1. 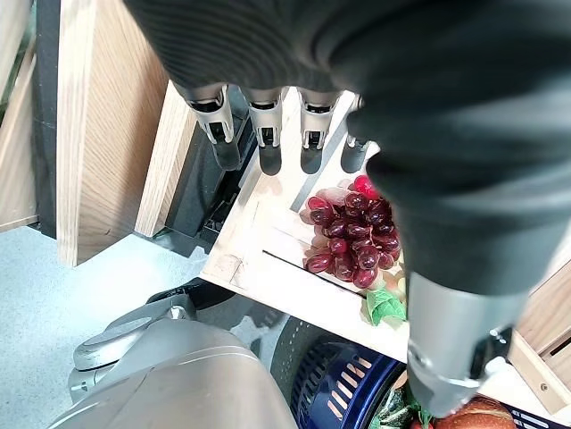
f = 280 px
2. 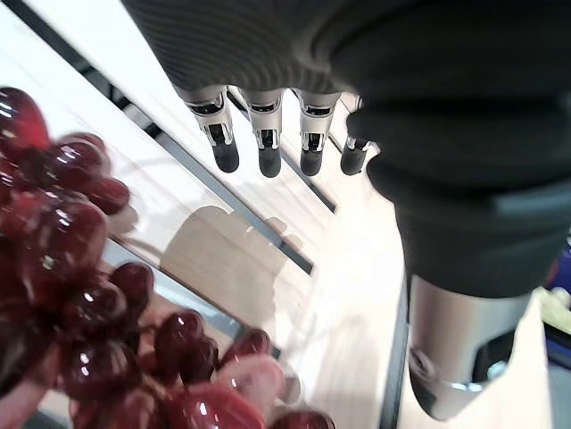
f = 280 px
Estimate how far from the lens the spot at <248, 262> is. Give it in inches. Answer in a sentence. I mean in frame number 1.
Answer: The distance from the camera to the spot at <248, 262> comes out to 10.0 inches.
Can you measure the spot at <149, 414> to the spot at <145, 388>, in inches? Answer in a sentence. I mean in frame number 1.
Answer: The 3D distance between the spot at <149, 414> and the spot at <145, 388> comes to 1.0 inches.
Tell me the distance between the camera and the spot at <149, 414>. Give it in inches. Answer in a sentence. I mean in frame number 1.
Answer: Relative to the camera, the spot at <149, 414> sits at a depth of 5.0 inches.
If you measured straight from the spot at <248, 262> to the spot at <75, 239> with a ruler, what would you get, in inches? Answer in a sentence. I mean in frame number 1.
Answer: The straight-line distance between the spot at <248, 262> and the spot at <75, 239> is 5.4 inches.
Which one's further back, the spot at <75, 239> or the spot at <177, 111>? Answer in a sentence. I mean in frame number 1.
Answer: Of the two, the spot at <75, 239> and the spot at <177, 111>, the farther is the spot at <75, 239>.
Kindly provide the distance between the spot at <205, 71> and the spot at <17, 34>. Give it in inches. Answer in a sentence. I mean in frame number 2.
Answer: Between the spot at <205, 71> and the spot at <17, 34>, the distance is 5.3 inches.
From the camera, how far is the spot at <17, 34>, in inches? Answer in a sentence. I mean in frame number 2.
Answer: The distance from the camera to the spot at <17, 34> is 5.3 inches.
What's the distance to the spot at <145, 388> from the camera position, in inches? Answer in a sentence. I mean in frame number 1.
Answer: From where the picture was taken, the spot at <145, 388> is about 5.8 inches away.
